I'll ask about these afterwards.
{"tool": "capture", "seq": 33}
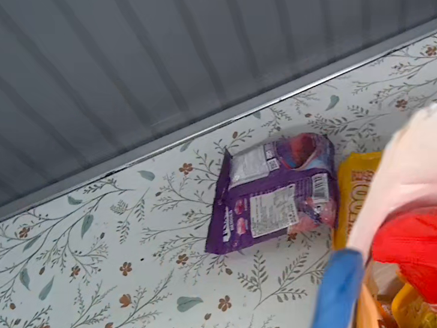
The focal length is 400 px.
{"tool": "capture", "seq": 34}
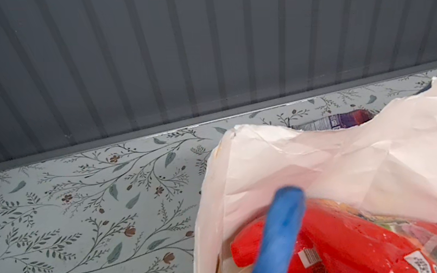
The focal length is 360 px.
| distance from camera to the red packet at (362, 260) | 22 cm |
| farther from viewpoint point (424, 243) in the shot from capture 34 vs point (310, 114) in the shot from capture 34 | Point (310, 114) in the shot from capture 34 |
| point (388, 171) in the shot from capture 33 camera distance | 17 cm |
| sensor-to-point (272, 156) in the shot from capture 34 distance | 23 cm |
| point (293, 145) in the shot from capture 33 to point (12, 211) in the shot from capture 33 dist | 43 cm |
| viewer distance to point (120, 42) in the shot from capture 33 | 54 cm |
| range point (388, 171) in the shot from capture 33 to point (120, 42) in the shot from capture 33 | 44 cm |
